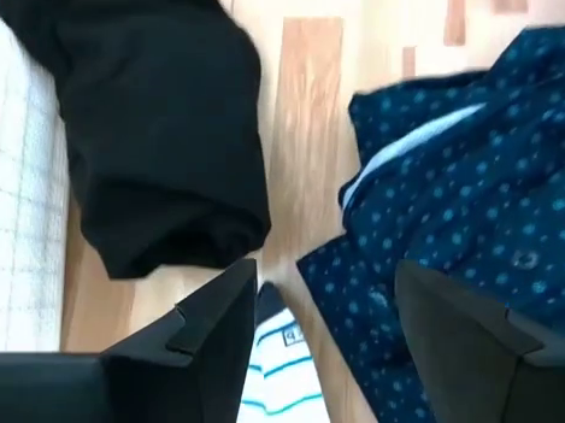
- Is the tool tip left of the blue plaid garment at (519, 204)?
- yes
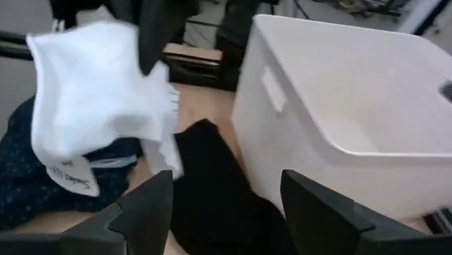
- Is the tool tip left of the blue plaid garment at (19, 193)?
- no
